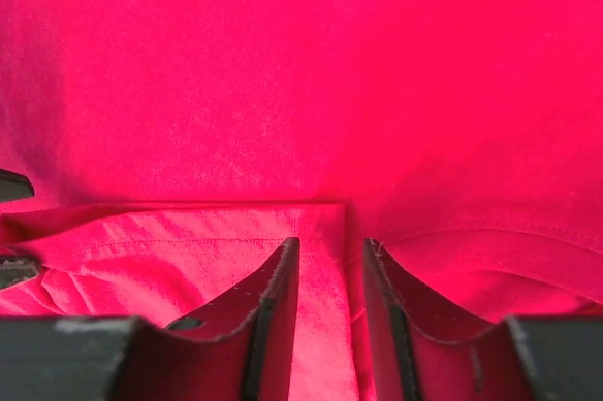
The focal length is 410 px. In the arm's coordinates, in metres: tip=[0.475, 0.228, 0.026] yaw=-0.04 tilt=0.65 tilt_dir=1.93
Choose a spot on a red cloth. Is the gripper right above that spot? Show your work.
Red cloth: at (448, 101)
Spot straight below the gripper: (336, 236)
Gap right in the image ~ 0.039 m
Gap up in the image ~ 0.052 m
Image right, in the arm's axes = (cos(yaw), sin(yaw)) = (cos(-0.04), sin(-0.04)) = (0.999, -0.040)
Image up, in the arm's axes = (-sin(yaw), cos(yaw)) = (0.040, 0.999)
Move = gap right * image right + gap up * image up = 0.039 * (0.999, -0.040) + 0.052 * (0.040, 0.999) = (0.041, 0.050) m
Goal = tip + move = (0.475, 0.228) + (0.041, 0.050) = (0.516, 0.278) m
Length of the move = sqrt(0.041**2 + 0.050**2) = 0.065 m
Lined up (within 0.02 m)? 0.065 >= 0.02, so no
